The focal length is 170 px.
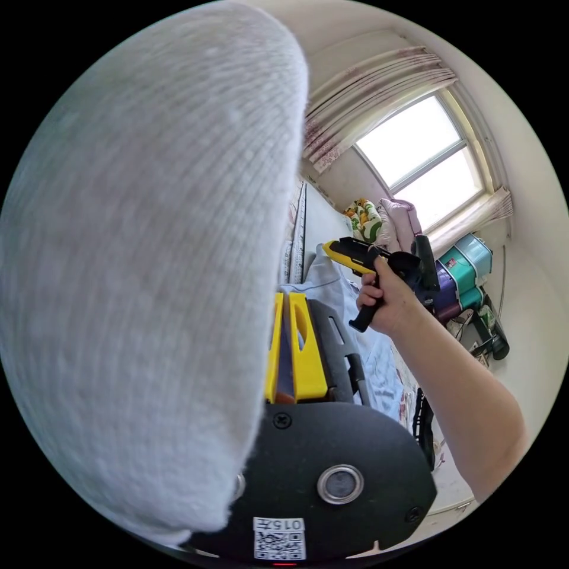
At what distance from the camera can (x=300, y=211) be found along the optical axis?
640 mm

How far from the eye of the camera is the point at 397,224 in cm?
112.7

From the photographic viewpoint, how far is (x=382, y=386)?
1.278 feet

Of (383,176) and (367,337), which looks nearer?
(367,337)

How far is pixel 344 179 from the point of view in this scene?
156.6cm

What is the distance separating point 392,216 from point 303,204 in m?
0.92

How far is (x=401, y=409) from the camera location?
519 mm

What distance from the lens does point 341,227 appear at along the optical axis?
1063 millimetres

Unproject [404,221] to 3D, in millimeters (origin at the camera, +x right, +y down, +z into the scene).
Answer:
(964, -551, 1078)

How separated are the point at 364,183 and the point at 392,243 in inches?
36.67

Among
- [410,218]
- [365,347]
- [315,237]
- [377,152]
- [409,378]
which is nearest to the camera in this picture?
[365,347]

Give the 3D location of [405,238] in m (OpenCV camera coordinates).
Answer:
(1.009, -0.434, 1.153)

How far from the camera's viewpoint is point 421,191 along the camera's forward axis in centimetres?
160.6

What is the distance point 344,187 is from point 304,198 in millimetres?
1195

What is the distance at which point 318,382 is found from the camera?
0.07 m

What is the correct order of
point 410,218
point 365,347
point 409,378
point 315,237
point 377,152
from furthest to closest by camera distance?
point 377,152, point 410,218, point 409,378, point 315,237, point 365,347

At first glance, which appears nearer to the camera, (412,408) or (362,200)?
(412,408)

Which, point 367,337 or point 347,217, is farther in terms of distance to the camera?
point 347,217

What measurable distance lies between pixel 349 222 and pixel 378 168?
107.1 cm

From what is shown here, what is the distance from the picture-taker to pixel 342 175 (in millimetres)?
1545

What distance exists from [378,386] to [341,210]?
6.166ft

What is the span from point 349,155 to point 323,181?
428 mm

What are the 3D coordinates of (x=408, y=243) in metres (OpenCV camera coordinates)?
(1.047, -0.399, 1.163)
